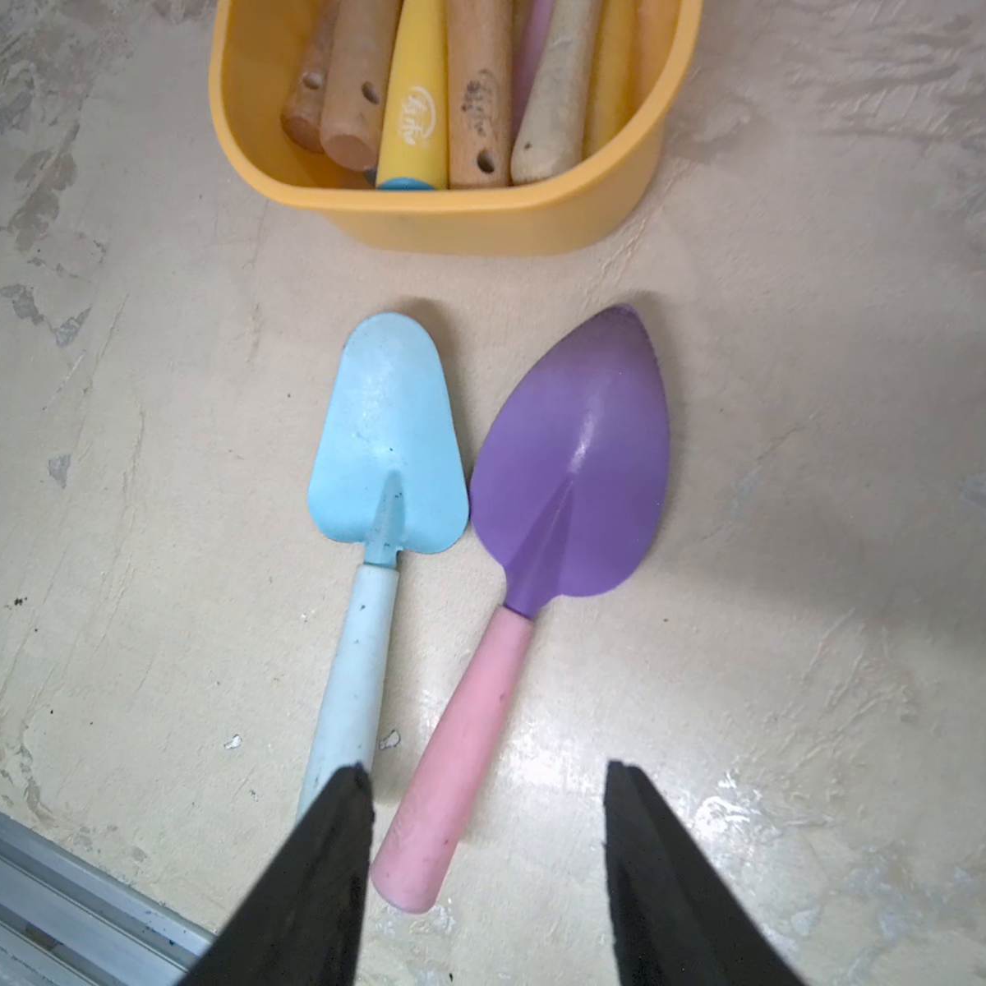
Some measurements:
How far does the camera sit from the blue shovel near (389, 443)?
0.242 m
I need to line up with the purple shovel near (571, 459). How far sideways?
0.033 m to the right
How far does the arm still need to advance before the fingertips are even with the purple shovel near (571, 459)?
0.137 m
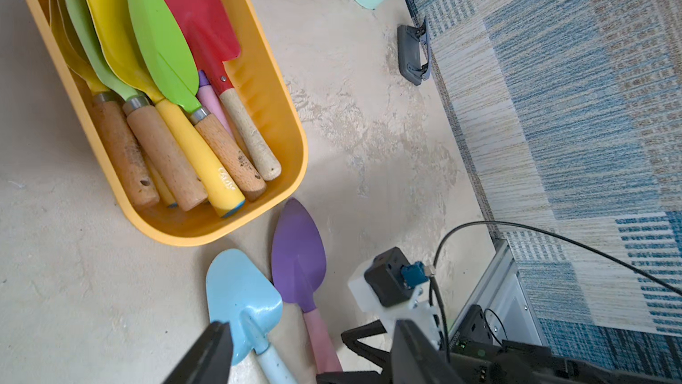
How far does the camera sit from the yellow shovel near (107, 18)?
0.226 m
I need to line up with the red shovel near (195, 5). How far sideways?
0.108 m to the left
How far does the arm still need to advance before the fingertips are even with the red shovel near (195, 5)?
0.247 m
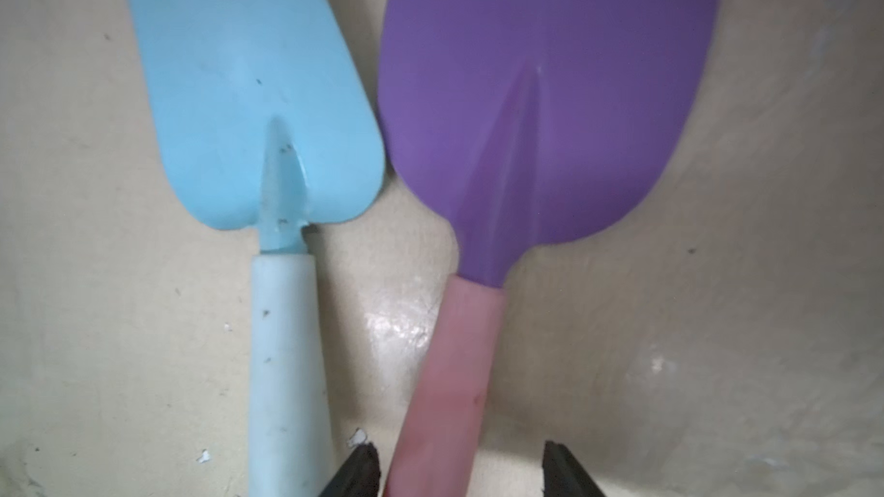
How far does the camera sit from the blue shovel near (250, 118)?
0.099 m
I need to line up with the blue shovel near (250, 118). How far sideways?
0.064 m to the left
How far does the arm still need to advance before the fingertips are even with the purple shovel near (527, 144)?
0.028 m
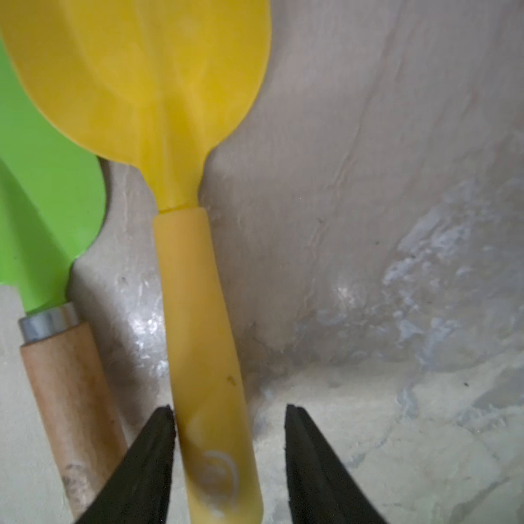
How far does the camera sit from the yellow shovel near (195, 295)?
0.087 m
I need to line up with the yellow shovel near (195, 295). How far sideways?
0.010 m to the left
